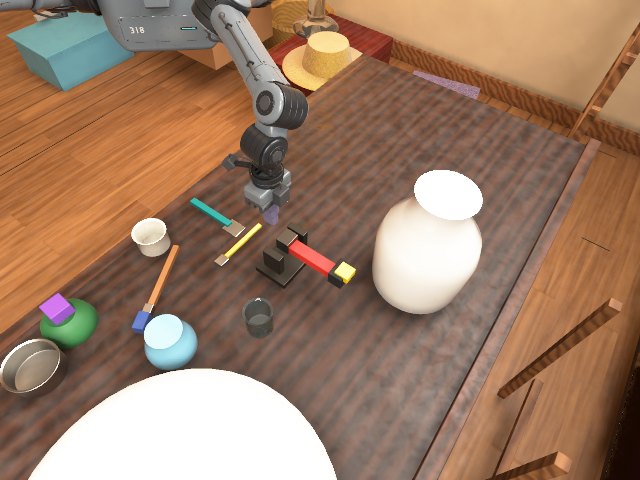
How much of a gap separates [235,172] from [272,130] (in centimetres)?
52.7

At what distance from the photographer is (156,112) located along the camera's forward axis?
2.62 meters

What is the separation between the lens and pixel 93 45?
270.8 cm

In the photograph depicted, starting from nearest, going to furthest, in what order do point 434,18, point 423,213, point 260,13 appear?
1. point 423,213
2. point 260,13
3. point 434,18

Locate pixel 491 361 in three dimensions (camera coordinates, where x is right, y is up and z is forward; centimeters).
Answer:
(36.4, -25.8, 89.3)

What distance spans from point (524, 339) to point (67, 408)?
1.69 metres

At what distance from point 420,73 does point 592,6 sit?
0.95m

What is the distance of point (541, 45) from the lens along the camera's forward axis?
251.3 centimetres

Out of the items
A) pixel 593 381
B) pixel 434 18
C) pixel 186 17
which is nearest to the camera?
pixel 186 17

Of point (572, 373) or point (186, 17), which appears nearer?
point (186, 17)

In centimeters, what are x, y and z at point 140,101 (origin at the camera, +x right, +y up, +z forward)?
(-114.1, 88.1, 267.6)

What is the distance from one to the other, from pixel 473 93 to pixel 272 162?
1.89 m

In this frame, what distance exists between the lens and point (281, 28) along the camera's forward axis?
2835 millimetres

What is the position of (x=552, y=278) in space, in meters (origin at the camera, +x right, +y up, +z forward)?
(1.101, -0.182, 1.993)

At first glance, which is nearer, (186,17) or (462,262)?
(462,262)

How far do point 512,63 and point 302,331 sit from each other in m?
2.52

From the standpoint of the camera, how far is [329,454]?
0.80 meters

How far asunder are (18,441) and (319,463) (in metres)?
0.58

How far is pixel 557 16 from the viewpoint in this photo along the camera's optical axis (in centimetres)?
237.1

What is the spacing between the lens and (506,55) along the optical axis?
2668 mm

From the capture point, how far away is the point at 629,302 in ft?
6.33

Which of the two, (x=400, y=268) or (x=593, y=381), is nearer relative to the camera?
(x=400, y=268)

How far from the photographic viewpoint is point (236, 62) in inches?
30.61
